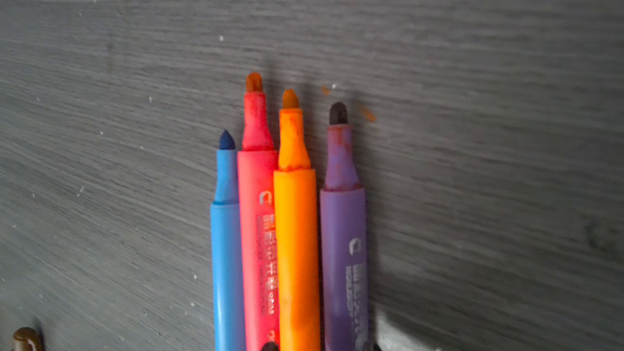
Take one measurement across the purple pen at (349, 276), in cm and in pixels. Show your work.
Physical size ≈ 1.5 cm
Edge pixels: (323, 277), (367, 276)
Size in pixels = √((367 - 323)² + (277 - 276)²) = 44 px
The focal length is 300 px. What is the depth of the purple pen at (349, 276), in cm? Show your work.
Distance = focal length × physical size / size in pixels = 300 × 1.5 / 44 = 10.2 cm
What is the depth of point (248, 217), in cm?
11.4
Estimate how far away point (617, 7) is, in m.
0.074
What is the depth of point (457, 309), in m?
0.098
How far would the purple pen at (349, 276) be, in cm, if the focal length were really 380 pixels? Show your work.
Distance = focal length × physical size / size in pixels = 380 × 1.5 / 44 = 13.0 cm
